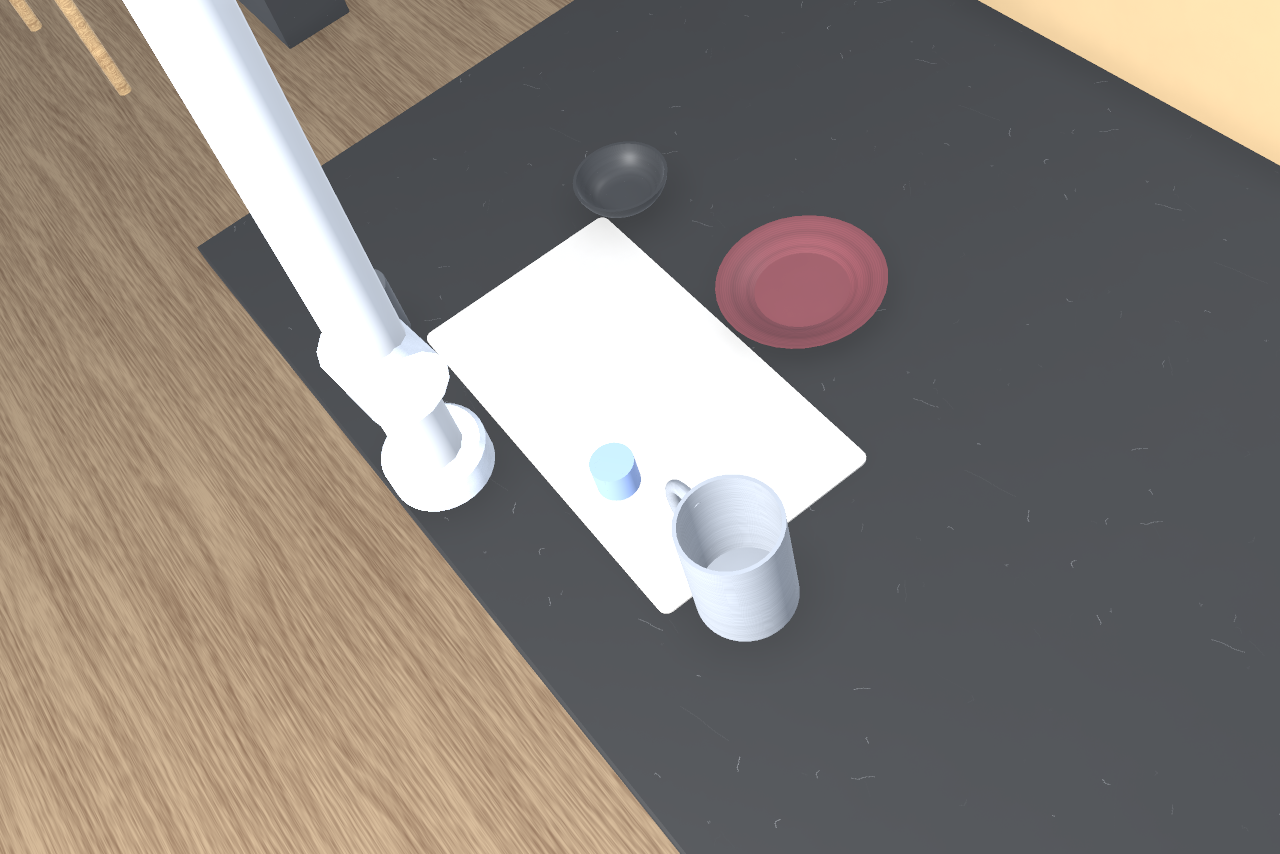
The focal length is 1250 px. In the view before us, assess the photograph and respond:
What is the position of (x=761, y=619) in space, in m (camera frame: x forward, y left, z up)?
(0.882, -0.086, -0.136)

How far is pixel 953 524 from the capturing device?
3.055 feet

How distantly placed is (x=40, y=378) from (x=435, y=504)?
4.616 ft

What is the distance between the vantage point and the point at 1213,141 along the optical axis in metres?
1.086

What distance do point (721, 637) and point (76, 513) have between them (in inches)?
54.69

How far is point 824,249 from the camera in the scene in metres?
1.090

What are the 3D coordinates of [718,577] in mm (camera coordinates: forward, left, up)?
(827, -52, -99)

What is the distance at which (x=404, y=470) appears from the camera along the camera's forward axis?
101.0 centimetres

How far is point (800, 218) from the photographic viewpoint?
1102mm

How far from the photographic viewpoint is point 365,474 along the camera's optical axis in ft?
6.169

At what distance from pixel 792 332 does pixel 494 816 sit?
816mm

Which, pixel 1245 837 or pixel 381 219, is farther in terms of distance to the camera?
pixel 381 219

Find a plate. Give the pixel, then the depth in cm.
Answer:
(801,282), 107.8 cm

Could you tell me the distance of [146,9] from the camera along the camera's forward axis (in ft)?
2.112

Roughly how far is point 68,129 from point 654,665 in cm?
209.8

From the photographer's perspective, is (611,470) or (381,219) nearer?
(611,470)

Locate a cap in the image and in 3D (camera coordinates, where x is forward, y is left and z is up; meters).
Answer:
(615,471), at (0.976, 0.019, -0.035)

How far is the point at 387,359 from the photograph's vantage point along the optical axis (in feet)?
2.909

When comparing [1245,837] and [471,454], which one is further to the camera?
[471,454]
